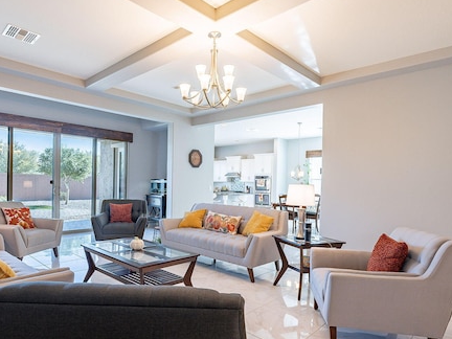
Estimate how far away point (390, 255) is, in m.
2.307
